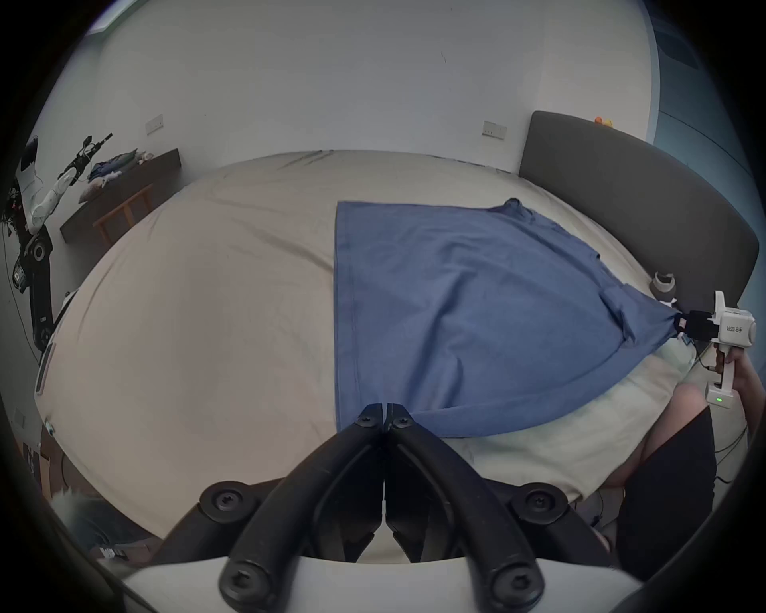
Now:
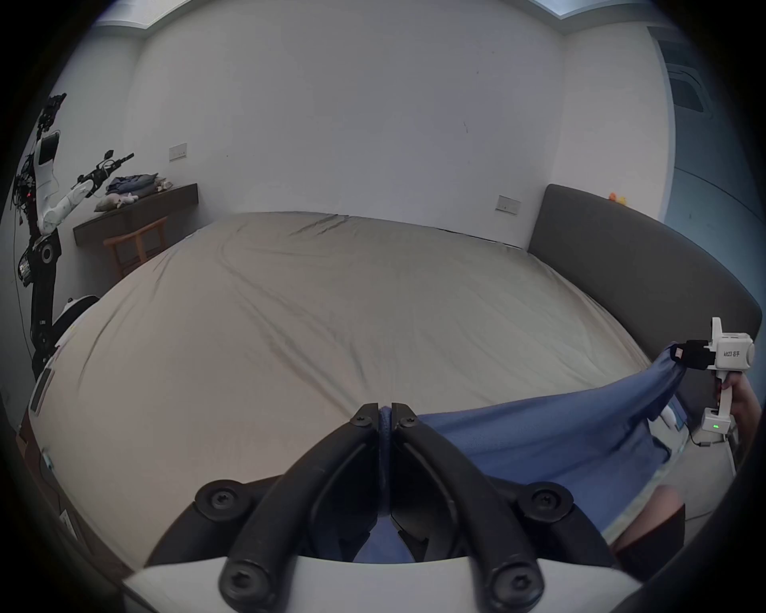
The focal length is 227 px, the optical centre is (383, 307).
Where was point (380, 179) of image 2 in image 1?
[362, 112]
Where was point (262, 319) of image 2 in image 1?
[254, 226]
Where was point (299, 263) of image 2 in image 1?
[287, 186]
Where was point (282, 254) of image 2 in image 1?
[270, 183]
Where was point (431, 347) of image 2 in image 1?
[421, 228]
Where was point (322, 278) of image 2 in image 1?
[310, 191]
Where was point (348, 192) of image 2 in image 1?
[330, 128]
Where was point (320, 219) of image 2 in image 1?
[305, 155]
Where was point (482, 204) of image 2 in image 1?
[468, 130]
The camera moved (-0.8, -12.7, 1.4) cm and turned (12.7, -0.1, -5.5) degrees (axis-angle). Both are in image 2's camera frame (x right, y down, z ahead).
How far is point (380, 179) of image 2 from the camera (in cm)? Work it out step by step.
Match in image 1: (362, 112)
Lens distortion: too large to triangulate
Depth by eye ≈ 112.2 cm
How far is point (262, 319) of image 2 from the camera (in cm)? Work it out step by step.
Match in image 1: (254, 226)
Lens distortion: too large to triangulate
Depth by eye ≈ 42.6 cm
